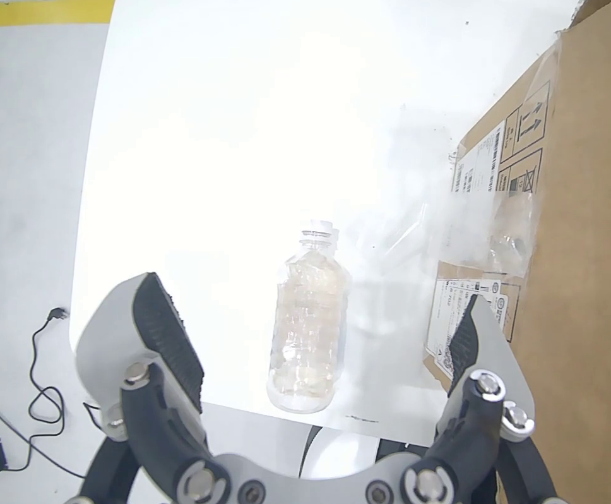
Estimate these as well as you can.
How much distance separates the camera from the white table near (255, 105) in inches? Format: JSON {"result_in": 13.3}
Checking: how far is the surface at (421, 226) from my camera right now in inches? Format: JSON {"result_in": 12.4}
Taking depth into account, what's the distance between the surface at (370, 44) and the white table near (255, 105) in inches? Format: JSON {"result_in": 5.4}
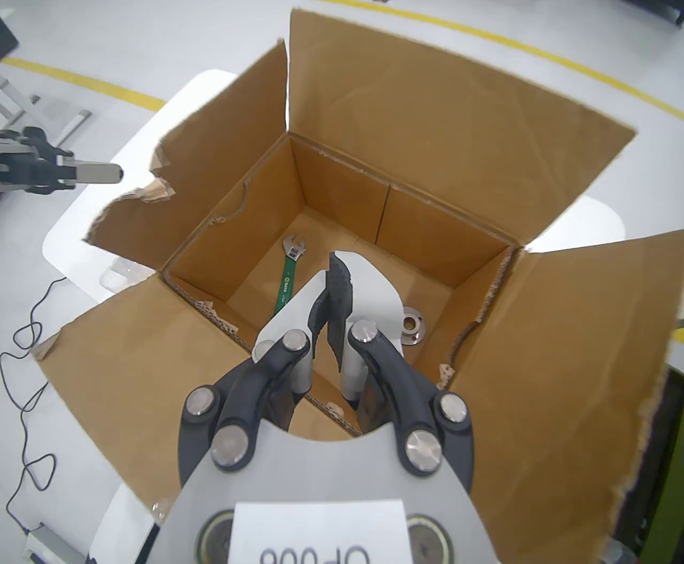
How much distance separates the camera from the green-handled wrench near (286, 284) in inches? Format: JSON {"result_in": 16.3}
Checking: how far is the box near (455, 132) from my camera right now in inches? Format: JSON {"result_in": 8.3}
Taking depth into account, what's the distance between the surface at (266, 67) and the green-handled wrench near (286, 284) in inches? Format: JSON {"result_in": 11.0}
